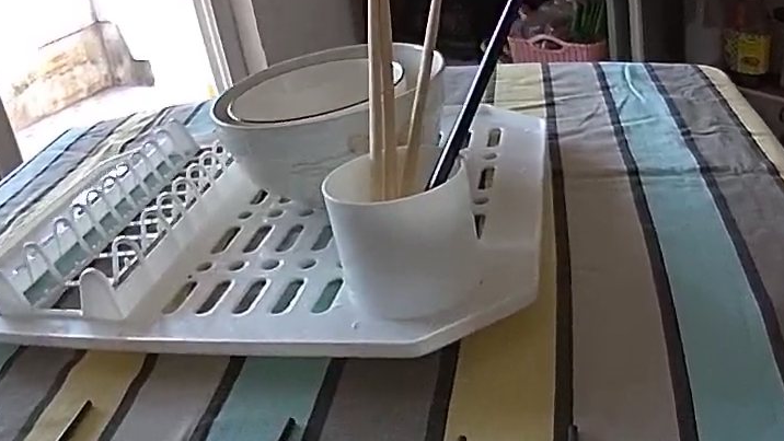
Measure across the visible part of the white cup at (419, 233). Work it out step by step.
Physical size ≈ 6.4 cm
Endpoints: (336, 243), (476, 227)
Size in the image = √((476 - 336)² + (243 - 227)²) = 141 px
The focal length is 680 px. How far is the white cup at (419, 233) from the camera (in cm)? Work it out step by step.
Depth = focal length · physical size / size in the image = 680 · 6.4 / 141 = 30.9 cm
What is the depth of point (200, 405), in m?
0.31
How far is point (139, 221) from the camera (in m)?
0.48
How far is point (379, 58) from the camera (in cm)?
33.3
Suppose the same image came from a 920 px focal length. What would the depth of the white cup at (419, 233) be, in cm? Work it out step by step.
Depth = focal length · physical size / size in the image = 920 · 6.4 / 141 = 41.8 cm
